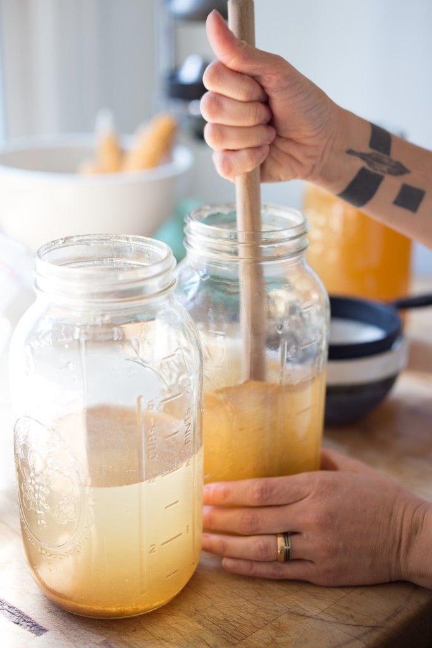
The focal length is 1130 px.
distance the glass mason jar at (108, 426) to the black bowl at (360, 357) (inches):
13.3
the glass mason jar at (108, 426) tip-to-tip length (inches):
9.1
estimated depth of the black bowl at (360, 357) (inches):
38.2
viewer distance to the pale yellow liquid in jar at (121, 525) (inches):
27.0
the glass mason jar at (108, 426) physical width (inches):
4.4
estimated width of the pale yellow liquid in jar at (121, 525) (inches):
4.2
